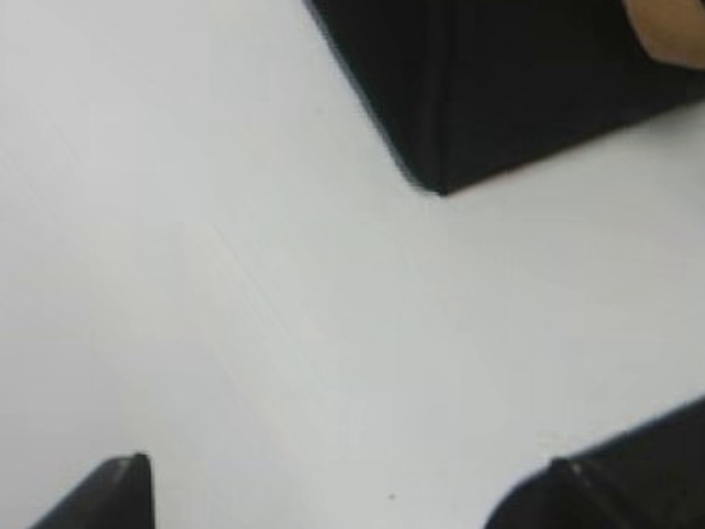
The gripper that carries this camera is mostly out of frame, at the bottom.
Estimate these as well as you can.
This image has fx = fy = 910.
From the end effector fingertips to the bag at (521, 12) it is 23 centimeters.
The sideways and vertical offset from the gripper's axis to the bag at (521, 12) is 6 centimeters right and 5 centimeters up.
